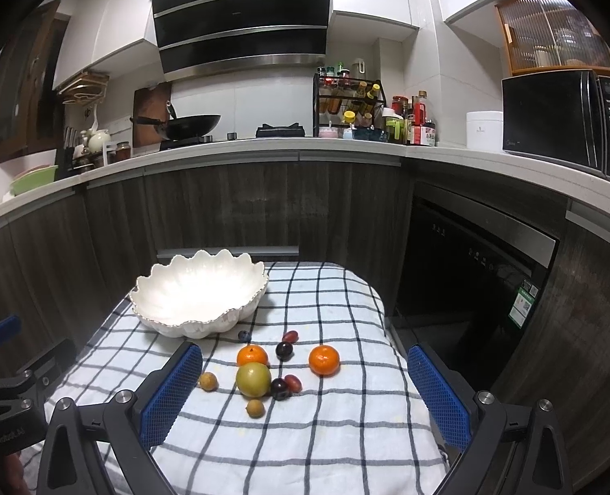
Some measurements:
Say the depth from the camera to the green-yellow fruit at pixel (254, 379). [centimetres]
Around 27.3 centimetres.
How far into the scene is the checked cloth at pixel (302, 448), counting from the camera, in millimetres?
Maybe 211 millimetres.
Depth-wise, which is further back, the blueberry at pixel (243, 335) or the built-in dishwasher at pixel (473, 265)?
The built-in dishwasher is the farther one.
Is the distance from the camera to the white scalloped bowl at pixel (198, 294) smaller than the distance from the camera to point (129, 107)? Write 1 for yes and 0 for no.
1
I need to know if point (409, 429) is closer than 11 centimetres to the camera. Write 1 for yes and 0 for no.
0
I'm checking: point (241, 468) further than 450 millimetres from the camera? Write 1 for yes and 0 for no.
0
